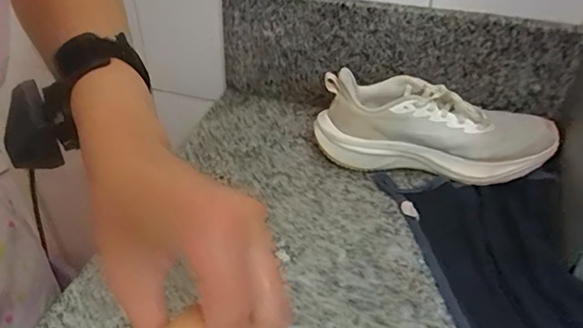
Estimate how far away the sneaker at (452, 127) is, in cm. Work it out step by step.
Edge pixels: (319, 114), (559, 146)
Actual size across the view ~ 27.0 cm
Size in pixels = sqrt((559 - 319)**2 + (146 - 114)**2) = 242 px
Focal length ~ 480 px
Distance from the camera = focal length * actual size / size in pixels = 480 * 27.0 / 242 = 53.6 cm
